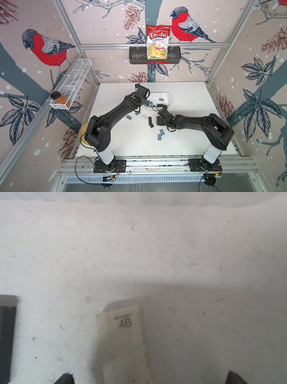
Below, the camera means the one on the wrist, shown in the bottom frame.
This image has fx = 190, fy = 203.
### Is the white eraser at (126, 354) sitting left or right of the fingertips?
Left.

